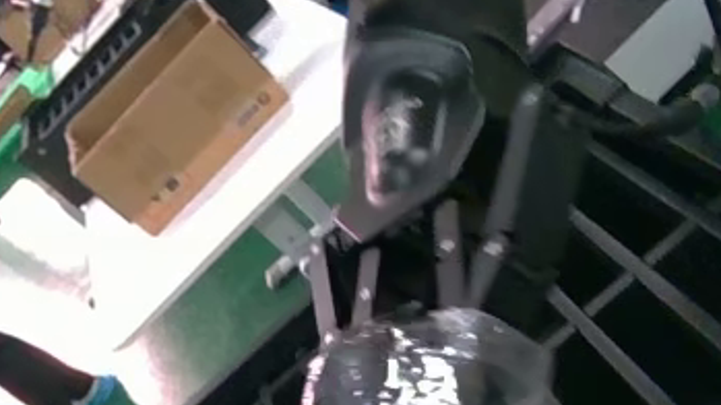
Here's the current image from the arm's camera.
**For a two-finger grasp, how wide is the box at (191, 98)?**
approximately 11.7 inches

**What distance is the box at (191, 98) from the camera at?**
approximately 45.2 inches

